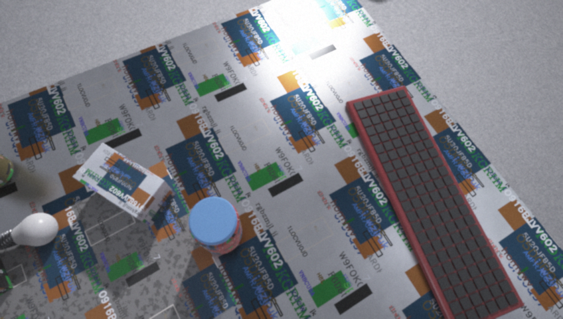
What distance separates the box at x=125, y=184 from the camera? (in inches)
19.7 inches
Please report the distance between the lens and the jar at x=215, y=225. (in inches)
17.7 inches
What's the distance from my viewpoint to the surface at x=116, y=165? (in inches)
20.1 inches
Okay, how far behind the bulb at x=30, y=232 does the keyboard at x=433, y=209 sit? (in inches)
3.5 inches
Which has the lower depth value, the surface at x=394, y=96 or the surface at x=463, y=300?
the surface at x=463, y=300
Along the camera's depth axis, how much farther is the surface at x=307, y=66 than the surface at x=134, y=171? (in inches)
7.3 inches
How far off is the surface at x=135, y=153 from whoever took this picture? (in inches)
23.6 inches
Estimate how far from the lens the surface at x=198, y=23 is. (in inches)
65.4 inches
